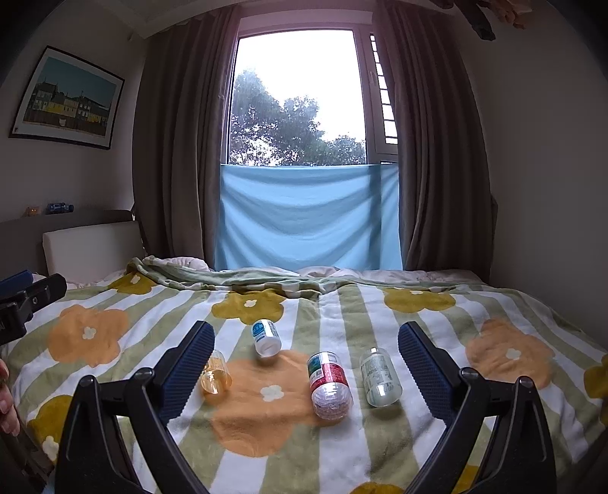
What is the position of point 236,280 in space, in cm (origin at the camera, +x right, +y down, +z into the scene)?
(-26.2, 8.2, 88.4)

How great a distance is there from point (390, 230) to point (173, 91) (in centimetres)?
156.4

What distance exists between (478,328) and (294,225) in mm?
1050

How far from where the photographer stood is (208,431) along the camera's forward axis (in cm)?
27.4

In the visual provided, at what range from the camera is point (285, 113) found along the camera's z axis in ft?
4.049

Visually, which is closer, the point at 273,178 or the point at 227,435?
the point at 227,435

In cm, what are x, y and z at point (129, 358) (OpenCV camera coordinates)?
(-42.2, 23.9, 40.9)

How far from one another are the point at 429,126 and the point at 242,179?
1.084 metres

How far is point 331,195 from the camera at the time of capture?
1277mm

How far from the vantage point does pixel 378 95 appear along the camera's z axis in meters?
1.139

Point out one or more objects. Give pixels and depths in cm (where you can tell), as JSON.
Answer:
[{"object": "white cup", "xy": [266, 338], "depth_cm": 49.5}, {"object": "blue cloth", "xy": [307, 216], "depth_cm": 129.9}, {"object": "grey-labelled clear cup", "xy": [380, 376]}, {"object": "flowered blanket", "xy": [266, 471]}, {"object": "red-labelled clear cup", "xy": [328, 383]}, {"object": "orange cup", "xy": [216, 374], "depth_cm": 37.8}]

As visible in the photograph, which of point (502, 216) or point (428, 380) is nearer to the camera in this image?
point (428, 380)

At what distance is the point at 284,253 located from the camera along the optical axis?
1.335 meters

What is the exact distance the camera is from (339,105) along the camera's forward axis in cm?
121.5

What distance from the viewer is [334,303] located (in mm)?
746

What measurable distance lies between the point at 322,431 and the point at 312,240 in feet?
3.610

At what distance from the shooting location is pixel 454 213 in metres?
1.068

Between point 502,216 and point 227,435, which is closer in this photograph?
point 227,435
